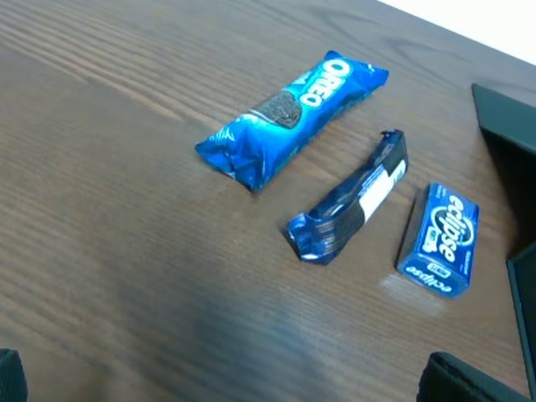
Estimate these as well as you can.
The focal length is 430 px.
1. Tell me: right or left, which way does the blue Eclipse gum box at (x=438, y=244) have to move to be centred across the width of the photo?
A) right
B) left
B
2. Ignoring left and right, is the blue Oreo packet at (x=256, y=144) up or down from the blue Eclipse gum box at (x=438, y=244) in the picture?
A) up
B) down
A
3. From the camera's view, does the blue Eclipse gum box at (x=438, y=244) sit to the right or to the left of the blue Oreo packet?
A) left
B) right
B
